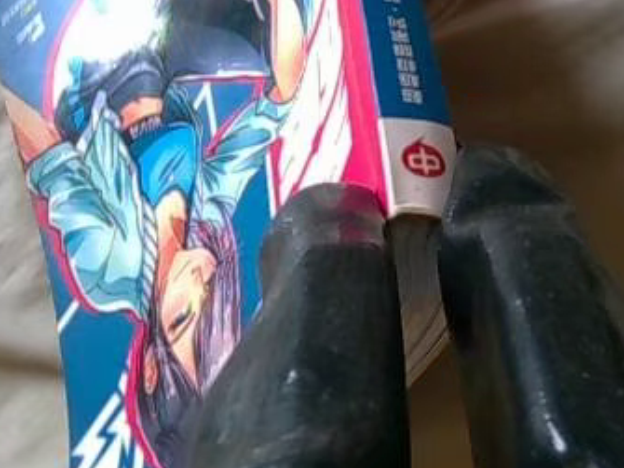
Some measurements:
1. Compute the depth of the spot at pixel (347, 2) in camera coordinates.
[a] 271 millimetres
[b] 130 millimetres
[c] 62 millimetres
b
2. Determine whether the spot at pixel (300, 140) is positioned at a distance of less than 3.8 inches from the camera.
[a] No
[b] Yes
a
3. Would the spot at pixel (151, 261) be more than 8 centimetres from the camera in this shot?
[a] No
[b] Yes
b
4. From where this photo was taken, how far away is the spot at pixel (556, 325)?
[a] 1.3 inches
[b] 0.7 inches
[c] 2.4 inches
c
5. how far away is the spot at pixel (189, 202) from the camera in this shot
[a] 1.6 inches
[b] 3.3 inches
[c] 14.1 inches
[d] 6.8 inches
d
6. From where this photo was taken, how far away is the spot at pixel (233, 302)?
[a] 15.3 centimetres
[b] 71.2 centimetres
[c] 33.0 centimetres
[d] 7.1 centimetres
a
